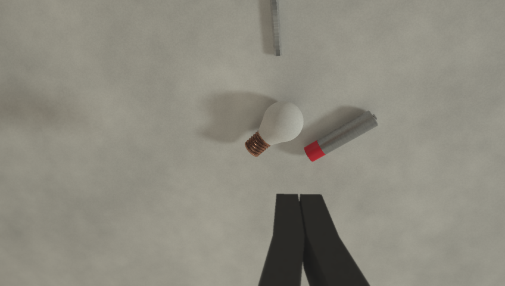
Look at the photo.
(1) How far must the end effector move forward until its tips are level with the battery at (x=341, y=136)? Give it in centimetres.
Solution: About 6 cm along the axis.
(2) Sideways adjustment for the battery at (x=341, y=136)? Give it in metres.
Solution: 0.03 m to the right, roughly.
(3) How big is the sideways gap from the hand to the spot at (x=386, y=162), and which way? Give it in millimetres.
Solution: I'd say 65 mm to the right.
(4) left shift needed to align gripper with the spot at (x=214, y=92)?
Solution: yes
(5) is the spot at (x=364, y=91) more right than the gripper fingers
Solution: yes
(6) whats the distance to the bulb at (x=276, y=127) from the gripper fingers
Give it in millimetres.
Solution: About 52 mm straight-line.
